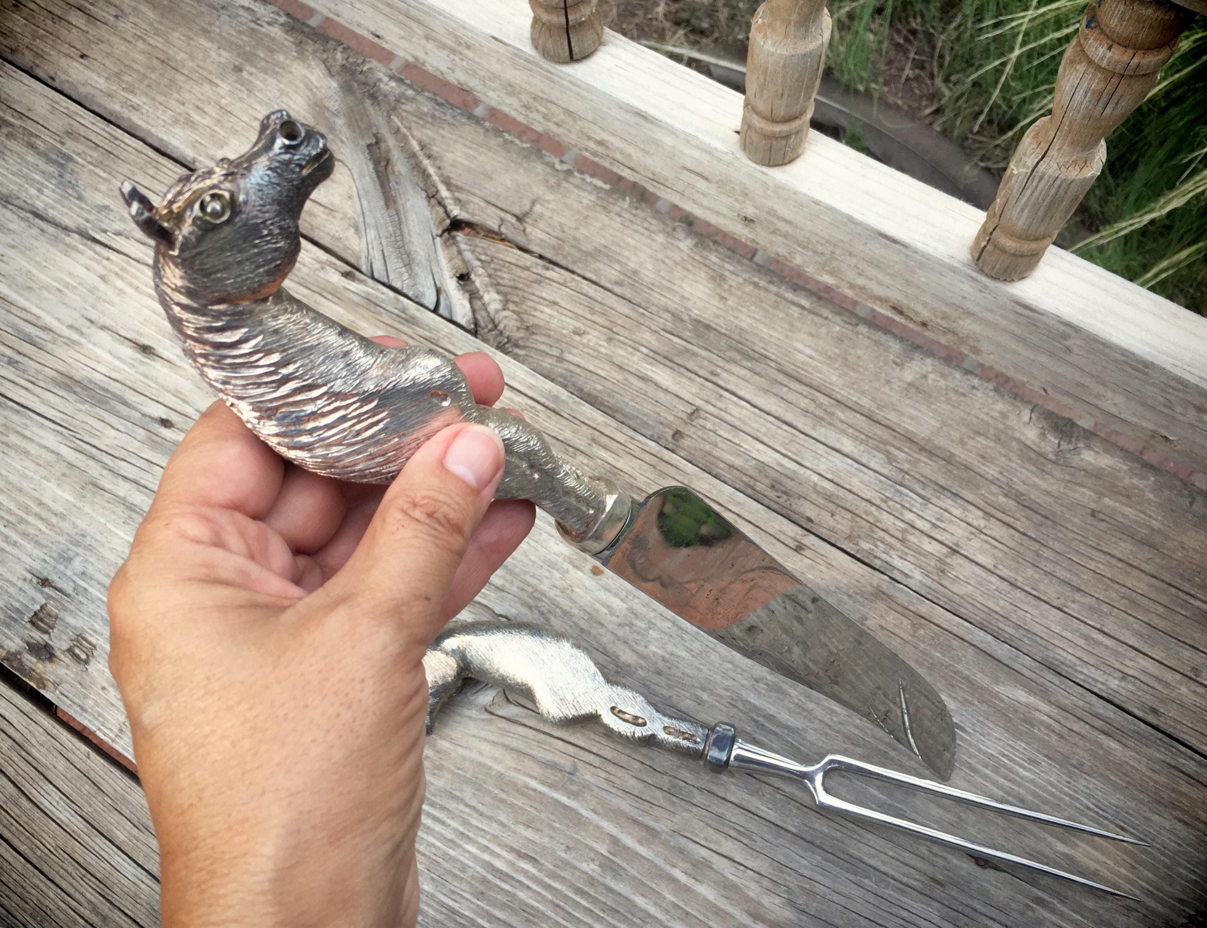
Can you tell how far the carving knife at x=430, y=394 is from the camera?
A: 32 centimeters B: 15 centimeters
A

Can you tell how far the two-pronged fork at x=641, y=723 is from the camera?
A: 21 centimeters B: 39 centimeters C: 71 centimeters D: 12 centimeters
B

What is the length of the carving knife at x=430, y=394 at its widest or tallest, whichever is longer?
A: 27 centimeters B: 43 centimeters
A

